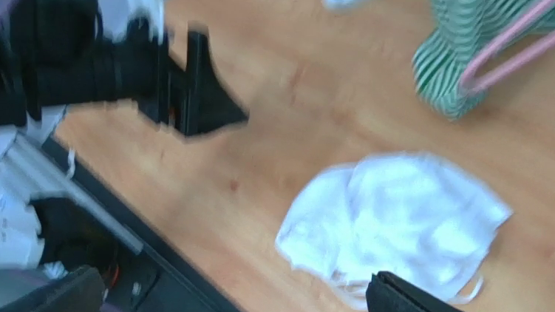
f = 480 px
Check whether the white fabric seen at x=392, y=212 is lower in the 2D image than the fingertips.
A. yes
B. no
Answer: B
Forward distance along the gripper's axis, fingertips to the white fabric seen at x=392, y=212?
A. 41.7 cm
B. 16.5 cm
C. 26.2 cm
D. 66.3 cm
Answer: C
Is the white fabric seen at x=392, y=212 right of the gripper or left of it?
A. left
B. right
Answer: B
